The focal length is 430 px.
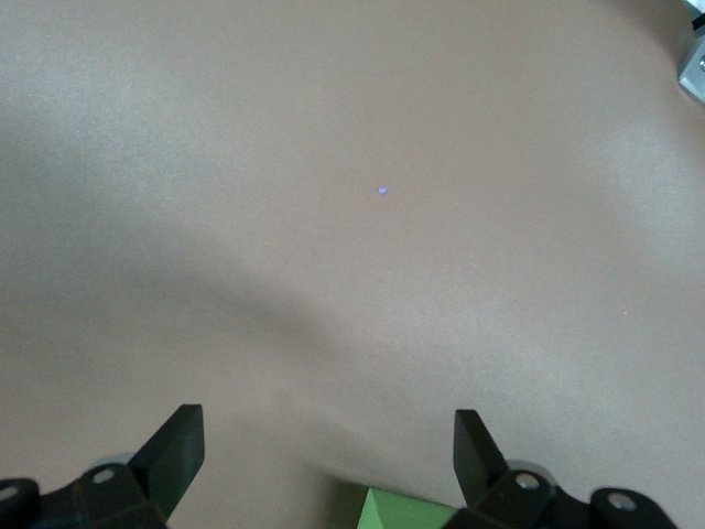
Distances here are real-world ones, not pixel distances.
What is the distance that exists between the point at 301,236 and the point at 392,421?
0.122 metres

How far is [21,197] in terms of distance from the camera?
22.7cm

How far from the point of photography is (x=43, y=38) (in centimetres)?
22.8

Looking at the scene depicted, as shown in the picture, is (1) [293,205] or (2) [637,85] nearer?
(1) [293,205]

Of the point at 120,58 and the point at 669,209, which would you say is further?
the point at 669,209

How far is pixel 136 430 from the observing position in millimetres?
236

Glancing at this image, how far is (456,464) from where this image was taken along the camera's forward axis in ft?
0.483

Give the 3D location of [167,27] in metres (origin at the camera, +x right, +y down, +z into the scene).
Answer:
(-0.105, -0.135, 0.235)

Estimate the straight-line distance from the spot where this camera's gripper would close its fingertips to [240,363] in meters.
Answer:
0.096

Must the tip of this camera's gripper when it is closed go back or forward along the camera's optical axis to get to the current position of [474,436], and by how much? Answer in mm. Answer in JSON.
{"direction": "back", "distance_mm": 35}

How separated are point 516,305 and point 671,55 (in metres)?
0.192

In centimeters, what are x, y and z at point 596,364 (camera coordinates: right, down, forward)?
(15.4, 6.1, 27.1)

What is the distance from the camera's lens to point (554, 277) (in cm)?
26.6

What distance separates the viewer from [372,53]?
25.0 centimetres

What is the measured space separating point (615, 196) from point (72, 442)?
0.353 metres

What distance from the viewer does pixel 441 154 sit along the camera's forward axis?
0.839 ft

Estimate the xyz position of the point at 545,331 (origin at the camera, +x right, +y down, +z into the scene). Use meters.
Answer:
(0.119, 0.039, 0.266)

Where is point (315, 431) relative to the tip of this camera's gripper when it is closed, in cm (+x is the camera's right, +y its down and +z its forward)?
(-1.3, 3.2, 8.4)

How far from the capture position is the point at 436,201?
0.256m

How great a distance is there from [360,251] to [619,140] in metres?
0.182

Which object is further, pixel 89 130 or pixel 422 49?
pixel 422 49

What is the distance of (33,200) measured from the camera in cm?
22.8

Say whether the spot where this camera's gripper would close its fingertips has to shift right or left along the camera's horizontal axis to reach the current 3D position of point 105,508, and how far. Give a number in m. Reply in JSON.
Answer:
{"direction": "left", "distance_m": 0.043}

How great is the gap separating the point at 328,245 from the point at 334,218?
0.016 metres

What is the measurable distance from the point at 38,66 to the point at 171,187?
0.093 metres
